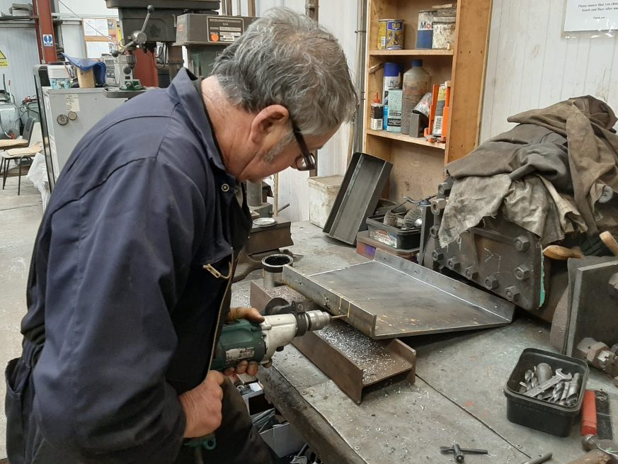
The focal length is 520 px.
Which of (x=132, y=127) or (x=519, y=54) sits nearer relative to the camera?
(x=132, y=127)

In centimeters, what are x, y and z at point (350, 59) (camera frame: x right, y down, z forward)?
(22, -94, 282)

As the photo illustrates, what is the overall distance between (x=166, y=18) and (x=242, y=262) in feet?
4.67

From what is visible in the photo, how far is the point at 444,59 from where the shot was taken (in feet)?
7.01

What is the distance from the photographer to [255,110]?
0.83 meters

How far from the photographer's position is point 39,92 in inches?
141

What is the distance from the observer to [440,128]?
2.01 m

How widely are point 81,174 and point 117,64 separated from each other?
2527mm

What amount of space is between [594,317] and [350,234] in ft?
3.51

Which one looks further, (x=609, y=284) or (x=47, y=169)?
(x=47, y=169)

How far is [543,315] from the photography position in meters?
1.40

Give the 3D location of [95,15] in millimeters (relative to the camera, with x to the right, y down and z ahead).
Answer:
(-3633, -3682, 8681)

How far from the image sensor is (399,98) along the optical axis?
223 cm

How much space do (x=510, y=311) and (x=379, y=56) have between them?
4.40ft

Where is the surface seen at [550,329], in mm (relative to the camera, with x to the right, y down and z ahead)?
(643, 260, 1408)

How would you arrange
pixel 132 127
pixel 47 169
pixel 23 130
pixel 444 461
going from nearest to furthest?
1. pixel 132 127
2. pixel 444 461
3. pixel 47 169
4. pixel 23 130

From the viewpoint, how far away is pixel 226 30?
7.37 feet

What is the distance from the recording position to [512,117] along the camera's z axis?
5.27ft

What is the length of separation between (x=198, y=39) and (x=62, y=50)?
7.30 meters

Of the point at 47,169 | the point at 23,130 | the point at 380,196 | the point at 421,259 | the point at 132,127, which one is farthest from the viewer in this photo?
the point at 23,130

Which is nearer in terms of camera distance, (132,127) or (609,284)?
(132,127)

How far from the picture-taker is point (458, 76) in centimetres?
192

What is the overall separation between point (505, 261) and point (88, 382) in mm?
1102
